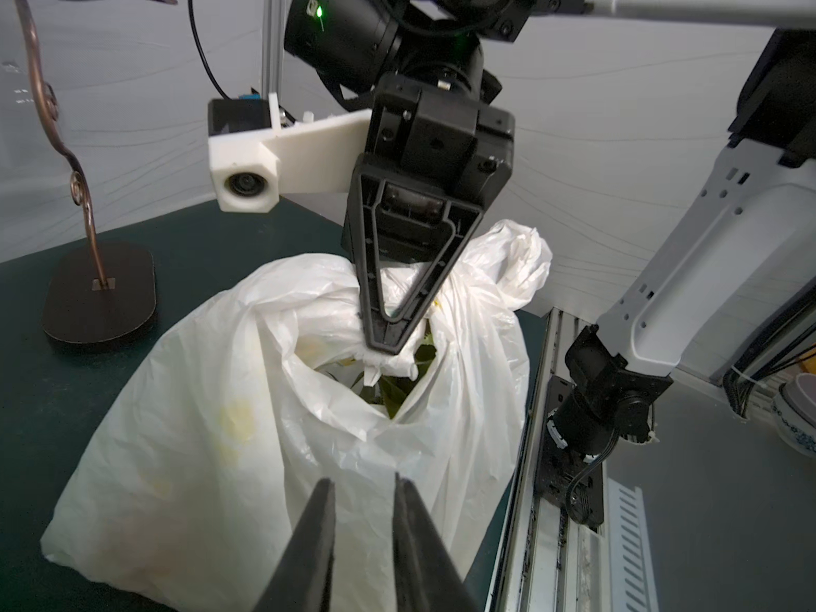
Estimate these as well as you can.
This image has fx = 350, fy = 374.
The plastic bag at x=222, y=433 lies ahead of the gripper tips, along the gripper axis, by 0.04 m.
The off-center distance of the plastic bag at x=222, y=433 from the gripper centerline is 0.06 m to the left.
